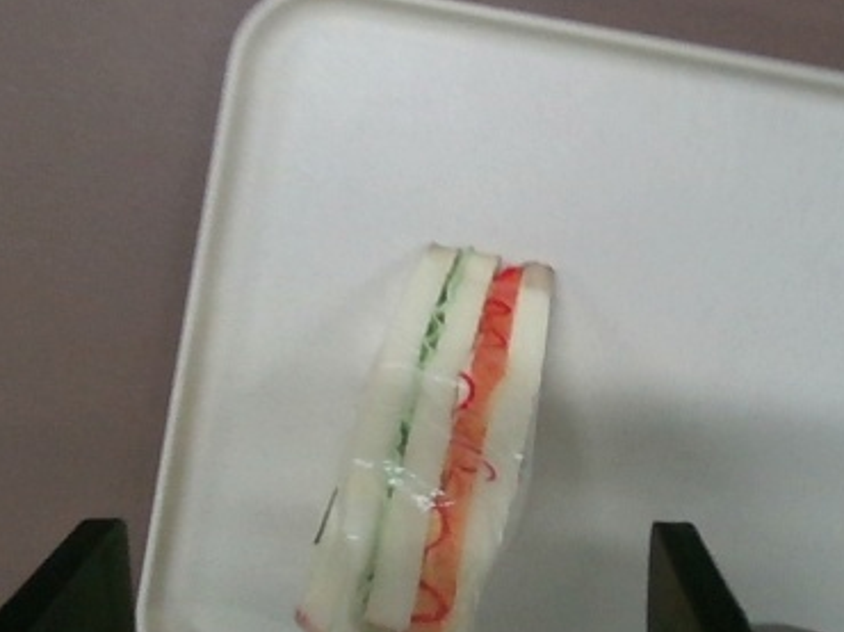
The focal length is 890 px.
1. What is the Euclidean distance from the gripper fingertips to the triangular white-bread sandwich at pixel 418,512? I need it in m. Answer in JSON.
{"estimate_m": 0.095}
